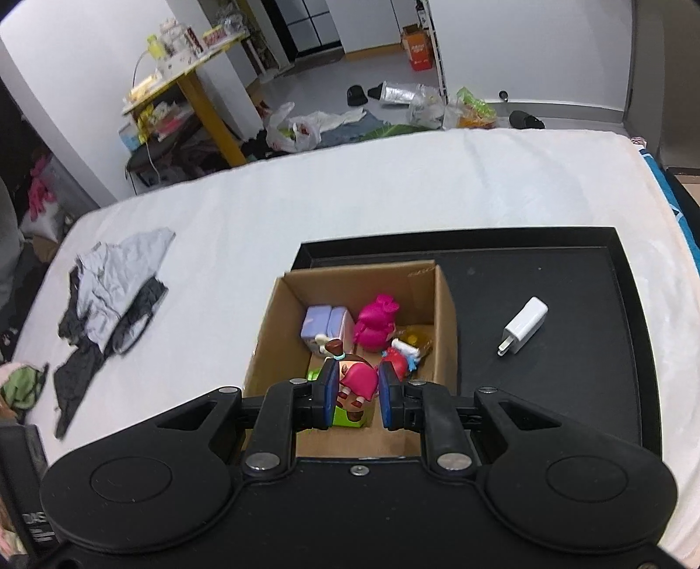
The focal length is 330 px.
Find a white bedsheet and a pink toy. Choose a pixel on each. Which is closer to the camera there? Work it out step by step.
White bedsheet: pixel (394, 197), depth ≈ 46.5 cm
Pink toy: pixel (376, 324), depth ≈ 28.9 cm
Compare the depths: 28.9 < 46.5
Closer: pink toy
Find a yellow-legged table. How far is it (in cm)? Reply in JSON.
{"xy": [193, 88], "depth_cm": 91.7}
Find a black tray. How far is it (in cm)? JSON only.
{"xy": [569, 350], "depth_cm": 27.4}
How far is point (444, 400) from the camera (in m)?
0.086
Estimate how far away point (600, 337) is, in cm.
26.8
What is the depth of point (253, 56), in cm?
227.9
